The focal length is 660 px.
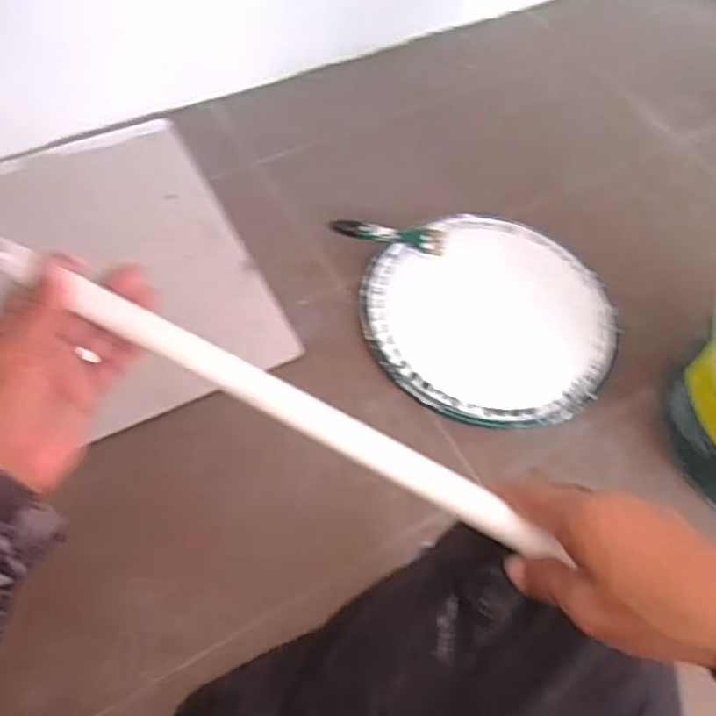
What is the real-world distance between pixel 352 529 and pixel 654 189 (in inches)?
28.93

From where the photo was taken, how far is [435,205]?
0.96 meters

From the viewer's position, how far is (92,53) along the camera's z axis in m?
1.49

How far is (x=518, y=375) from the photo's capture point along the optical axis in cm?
78.7

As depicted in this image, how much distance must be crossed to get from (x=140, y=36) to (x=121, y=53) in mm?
84

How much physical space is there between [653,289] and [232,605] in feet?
2.26

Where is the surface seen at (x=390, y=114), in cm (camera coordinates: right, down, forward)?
(5.0, -36.9, 99.4)

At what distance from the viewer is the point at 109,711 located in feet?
1.91

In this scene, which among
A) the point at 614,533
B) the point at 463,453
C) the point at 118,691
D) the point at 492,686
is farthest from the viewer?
the point at 463,453

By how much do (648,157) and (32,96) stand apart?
1.22 meters

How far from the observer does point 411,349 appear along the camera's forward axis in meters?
0.79

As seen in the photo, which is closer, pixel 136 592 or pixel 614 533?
pixel 614 533

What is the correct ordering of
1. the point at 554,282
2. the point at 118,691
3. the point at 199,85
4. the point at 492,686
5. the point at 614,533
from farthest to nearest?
1. the point at 199,85
2. the point at 554,282
3. the point at 118,691
4. the point at 492,686
5. the point at 614,533

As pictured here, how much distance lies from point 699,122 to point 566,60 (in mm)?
251

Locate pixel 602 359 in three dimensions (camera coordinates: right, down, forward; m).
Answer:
(0.296, 0.002, 0.796)

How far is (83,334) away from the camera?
0.41 metres

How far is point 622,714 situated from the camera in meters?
0.39

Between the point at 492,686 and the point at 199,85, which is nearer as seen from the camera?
the point at 492,686

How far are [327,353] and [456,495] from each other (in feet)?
1.39

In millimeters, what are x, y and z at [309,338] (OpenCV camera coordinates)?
(-59, -24, 792)

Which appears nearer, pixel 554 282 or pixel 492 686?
pixel 492 686

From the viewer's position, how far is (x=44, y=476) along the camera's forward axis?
0.37 m

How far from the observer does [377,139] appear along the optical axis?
993 mm
